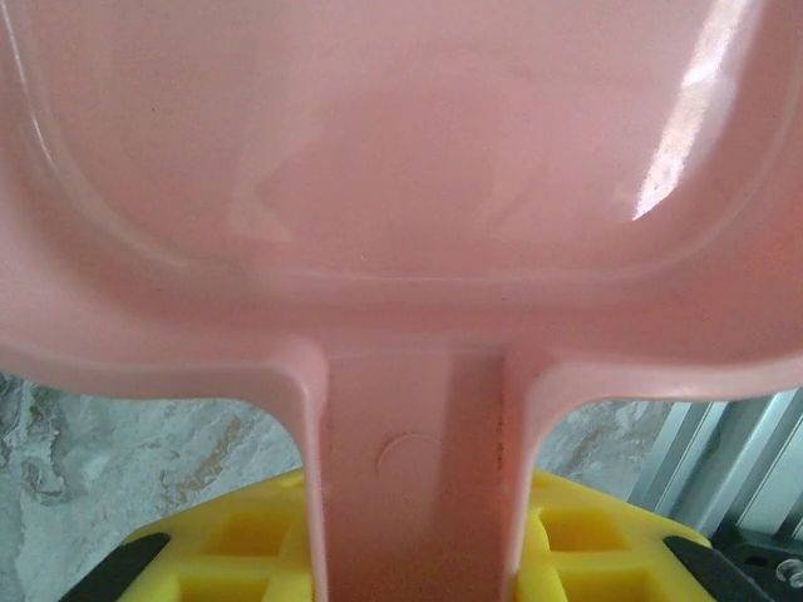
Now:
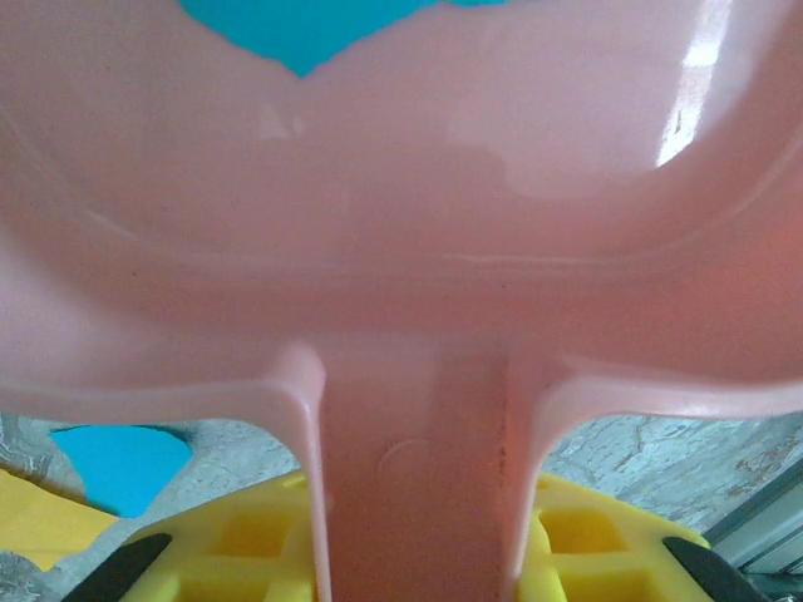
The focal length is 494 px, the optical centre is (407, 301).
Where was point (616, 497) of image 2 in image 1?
hidden
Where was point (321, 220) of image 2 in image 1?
[269, 0]
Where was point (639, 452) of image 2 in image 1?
hidden
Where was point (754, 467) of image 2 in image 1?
hidden
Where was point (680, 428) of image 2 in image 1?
hidden
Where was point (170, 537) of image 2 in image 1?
on the gripper
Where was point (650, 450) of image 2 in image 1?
hidden
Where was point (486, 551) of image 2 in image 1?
moved
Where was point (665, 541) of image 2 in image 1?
on the gripper
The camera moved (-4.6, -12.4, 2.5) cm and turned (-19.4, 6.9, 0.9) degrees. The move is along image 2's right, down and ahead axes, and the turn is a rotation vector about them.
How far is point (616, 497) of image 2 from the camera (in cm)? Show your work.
In image 1: hidden, so can't triangulate
Depth by eye ≈ 18.7 cm
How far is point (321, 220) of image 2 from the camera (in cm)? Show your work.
In image 1: (269, 0)
Lens distortion: small
With the camera's turn undone = (269, 0) rotated by (19.4, -6.9, -0.9) degrees = (129, -329)
Disparity in y = -329 - 220 = -549 px
Pixels from centre = -329 - 301 = -630 px
Depth = (focal length · move down - pixels from centre · move ahead) / disparity = (494 · (-12.4) - (-630) · 2.5) / (-549) = (-6125.6 - (-1575)) / (-549) = -4550.6 / (-549) = 8.3 cm
